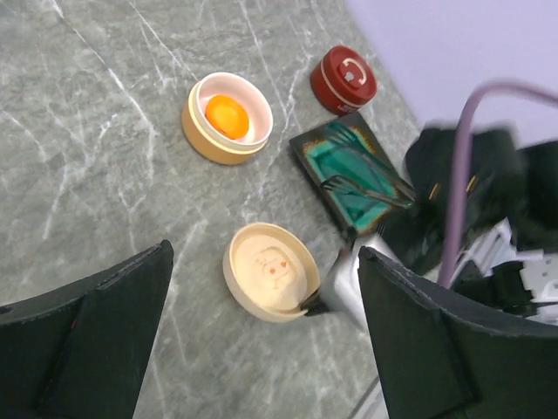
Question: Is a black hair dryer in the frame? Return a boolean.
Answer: false

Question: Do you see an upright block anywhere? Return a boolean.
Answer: false

Question: Say the depth of the teal tray.
Answer: 0.597 metres

